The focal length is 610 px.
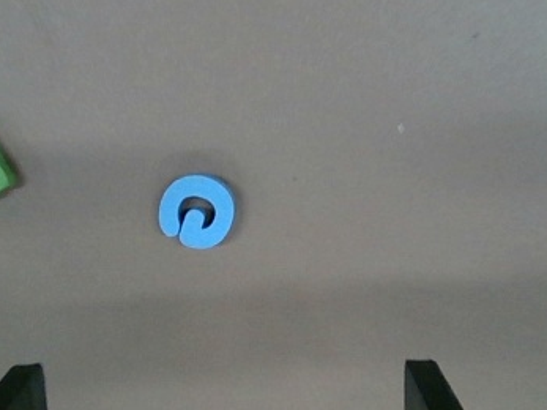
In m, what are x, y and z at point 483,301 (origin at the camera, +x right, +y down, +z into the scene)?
(0.090, 0.041, 0.268)

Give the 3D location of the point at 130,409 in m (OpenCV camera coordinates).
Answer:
(-0.065, 0.092, 0.285)

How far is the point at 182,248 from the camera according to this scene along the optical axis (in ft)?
0.876

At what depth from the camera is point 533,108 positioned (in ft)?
0.819

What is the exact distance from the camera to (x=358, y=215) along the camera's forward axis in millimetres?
262

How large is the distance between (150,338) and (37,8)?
0.151 metres

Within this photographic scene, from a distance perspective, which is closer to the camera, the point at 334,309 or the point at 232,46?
the point at 232,46

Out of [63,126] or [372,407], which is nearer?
[63,126]

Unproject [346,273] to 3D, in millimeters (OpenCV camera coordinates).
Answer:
(31, 29, 268)

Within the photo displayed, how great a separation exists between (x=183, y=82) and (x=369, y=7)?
0.271 ft

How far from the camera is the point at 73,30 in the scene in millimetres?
248

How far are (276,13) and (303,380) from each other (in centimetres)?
16.0

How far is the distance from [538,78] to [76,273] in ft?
0.700

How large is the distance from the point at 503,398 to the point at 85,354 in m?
0.187

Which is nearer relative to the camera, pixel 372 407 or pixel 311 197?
pixel 311 197

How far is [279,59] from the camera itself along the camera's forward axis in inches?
9.77

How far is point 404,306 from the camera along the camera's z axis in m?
0.270

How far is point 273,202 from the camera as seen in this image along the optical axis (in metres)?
0.262

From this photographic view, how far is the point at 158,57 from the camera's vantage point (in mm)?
250

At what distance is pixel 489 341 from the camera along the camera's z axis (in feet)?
0.894

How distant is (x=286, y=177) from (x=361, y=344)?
3.21 inches
